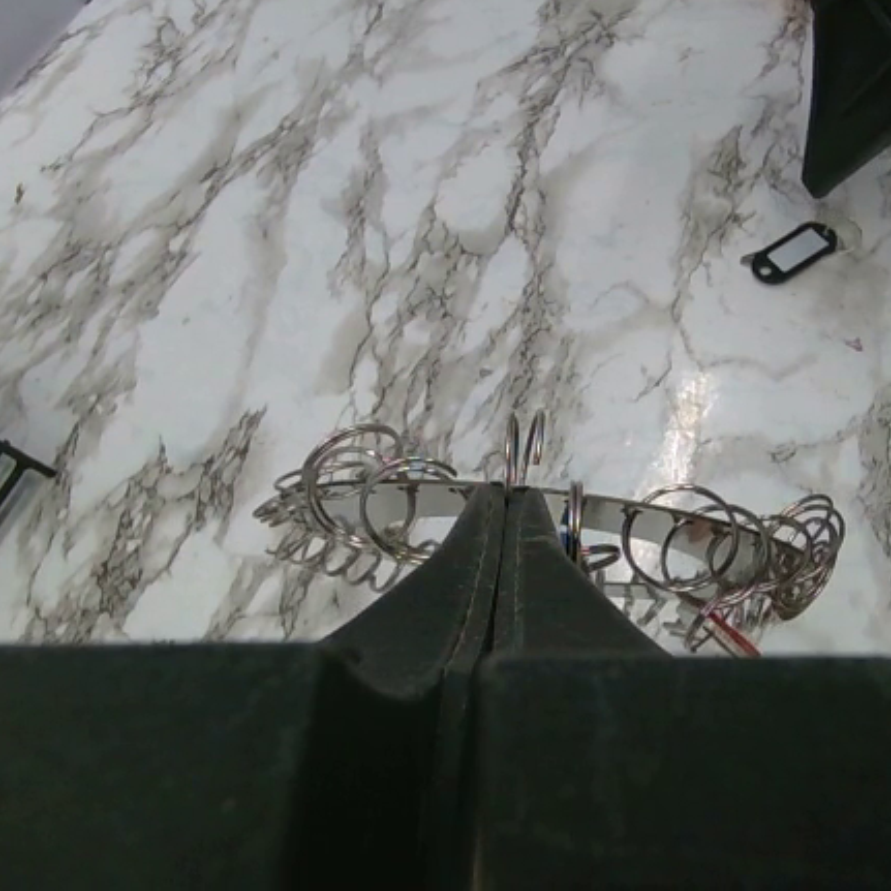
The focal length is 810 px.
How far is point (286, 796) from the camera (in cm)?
3.3
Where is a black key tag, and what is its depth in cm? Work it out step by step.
Location: (813, 240)
Endpoints: (755, 275), (832, 231)
Size in pixels = √((832 - 755)² + (275 - 231)²) = 89 px
Real size ≈ 4.8 cm
Distance = focal length × real size / size in pixels = 810 × 4.8 / 89 = 43.7 cm
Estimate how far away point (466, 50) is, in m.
0.523
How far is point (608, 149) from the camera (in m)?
0.469
